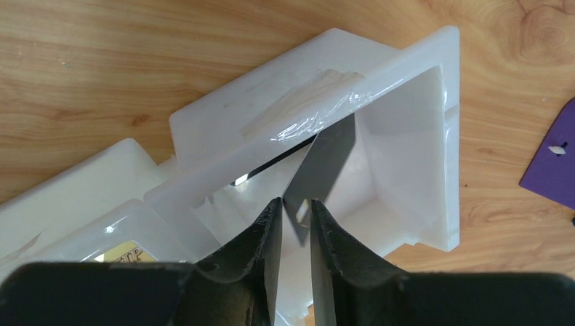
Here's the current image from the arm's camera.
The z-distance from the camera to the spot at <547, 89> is 0.277 m.
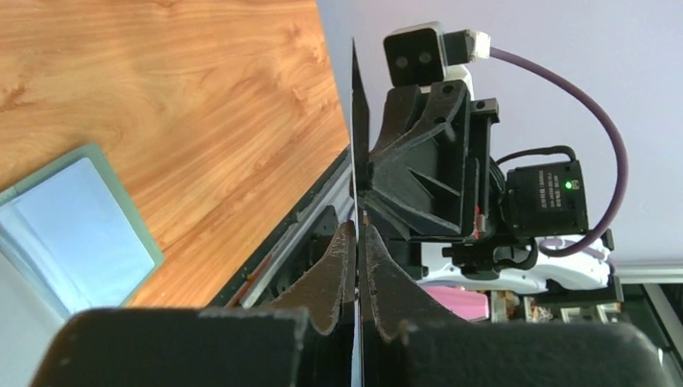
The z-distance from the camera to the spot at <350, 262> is 0.106 m.
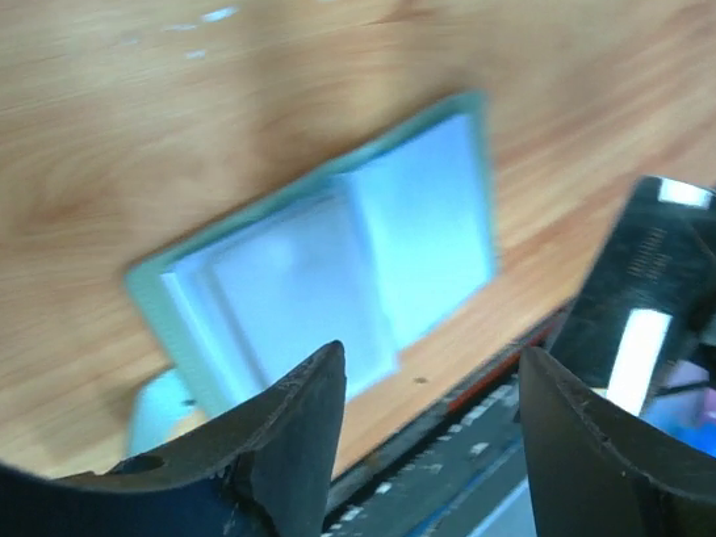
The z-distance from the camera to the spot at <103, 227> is 0.175 m.
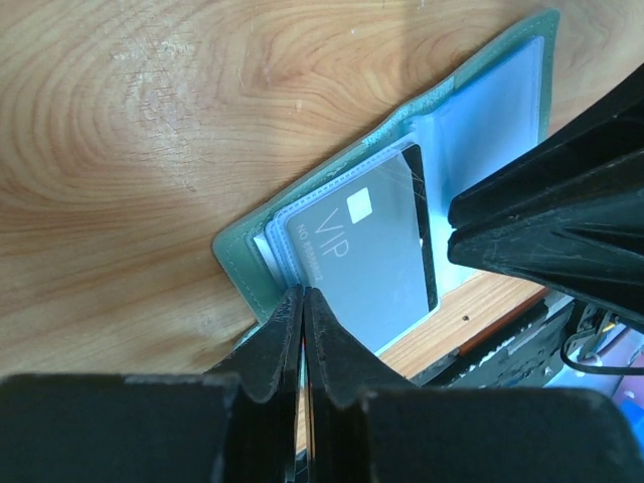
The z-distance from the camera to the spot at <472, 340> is 0.299 m.
